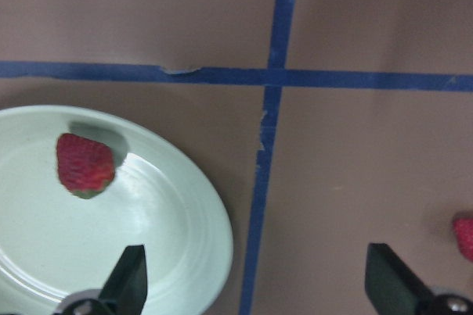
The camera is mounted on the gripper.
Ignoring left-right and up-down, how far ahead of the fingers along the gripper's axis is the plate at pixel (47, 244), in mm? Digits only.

86

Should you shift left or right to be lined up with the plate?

left

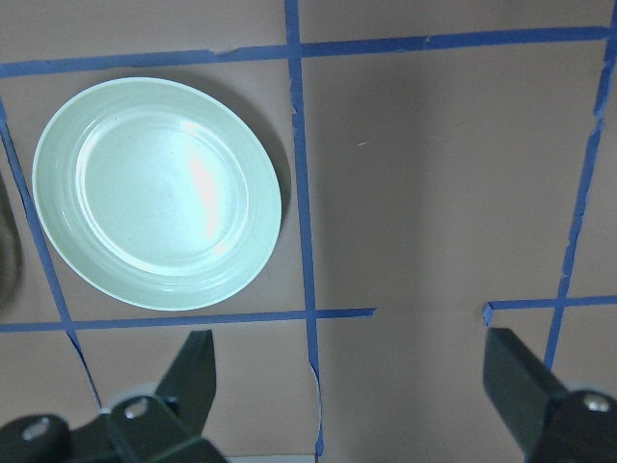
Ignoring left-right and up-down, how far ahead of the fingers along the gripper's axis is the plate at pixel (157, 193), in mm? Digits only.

224

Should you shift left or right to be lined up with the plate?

left

